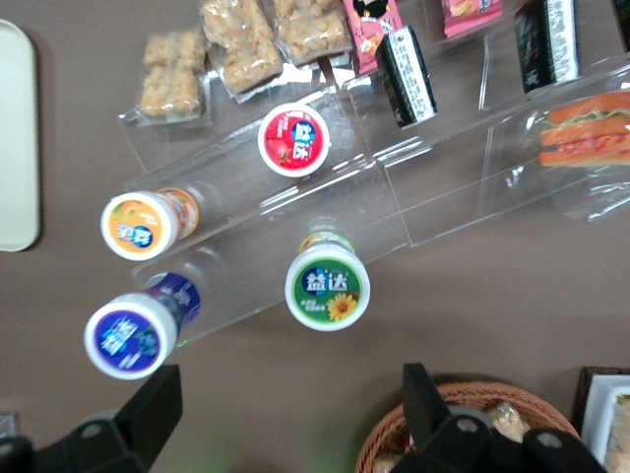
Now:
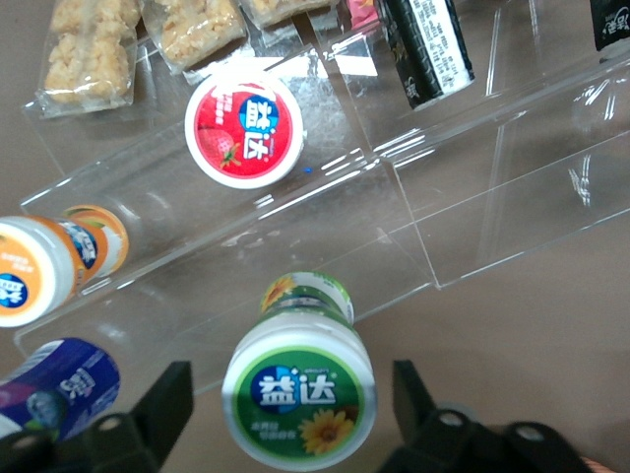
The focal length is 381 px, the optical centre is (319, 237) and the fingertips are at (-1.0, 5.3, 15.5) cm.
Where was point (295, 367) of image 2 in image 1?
[326, 269]
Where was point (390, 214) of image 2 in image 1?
[381, 196]
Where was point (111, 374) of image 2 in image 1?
[197, 297]
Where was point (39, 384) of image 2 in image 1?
[163, 292]
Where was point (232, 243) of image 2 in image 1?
[278, 215]
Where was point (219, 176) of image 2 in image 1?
[277, 168]
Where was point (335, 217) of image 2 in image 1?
[346, 197]
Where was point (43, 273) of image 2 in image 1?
[163, 226]
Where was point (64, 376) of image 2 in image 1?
[174, 291]
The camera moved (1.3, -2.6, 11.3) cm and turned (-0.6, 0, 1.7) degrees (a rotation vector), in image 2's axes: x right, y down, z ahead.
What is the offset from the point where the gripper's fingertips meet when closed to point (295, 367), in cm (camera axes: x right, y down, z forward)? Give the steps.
Match in image 1: (326, 269)
Lens distortion: small
Without the rotation = (326, 269) rotated by (0.6, 0, -1.7) degrees = (327, 265)
Disparity in y = 265 − 367 = -102 px
Pixels from centre = 265 − 237 = 28 px
Depth = (focal length × move down − pixels from centre × move ahead) / disparity = (381 × (-2.6) − 28 × 11.3) / (-102) = (-990.6 − 316.4) / (-102) = -1307 / (-102) = 12.8 cm
Right of the camera = (x − centre x) × depth / focal length = (295 − 319) × 12.8 / 381 = -0.8 cm
Down from the camera = (y − centre y) × depth / focal length = (367 − 237) × 12.8 / 381 = 4.4 cm
From the fingertips = (right, down, depth) − fingertips = (-0.8, 4.4, 12.8) − (-1.0, 5.3, 15.5) = (0.2, -0.9, -2.7) cm
Between the fingers? maybe
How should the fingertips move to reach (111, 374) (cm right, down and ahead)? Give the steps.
Match in image 1: (197, 297)
Lens distortion: small
Without the rotation = (197, 297) rotated by (0.6, 0, -1.7) degrees = (199, 297)
Disparity in x = 199 − 111 = 88 px
Pixels from centre = 199 − 319 = -120 px
Depth = (focal length × move right − pixels from centre × move ahead) / disparity = (381 × 1.3 − (-120) × 11.3) / 88 = (495.3 − (-1356)) / 88 = 1851.3 / 88 = 21.0 cm
Right of the camera = (x − centre x) × depth / focal length = (111 − 319) × 21.0 / 381 = -11.5 cm
Down from the camera = (y − centre y) × depth / focal length = (374 − 237) × 21.0 / 381 = 7.6 cm
From the fingertips = (right, down, depth) − fingertips = (-11.5, 7.6, 21.0) − (-1.0, 5.3, 15.5) = (-10.5, 2.3, 5.5) cm
Between the fingers? no
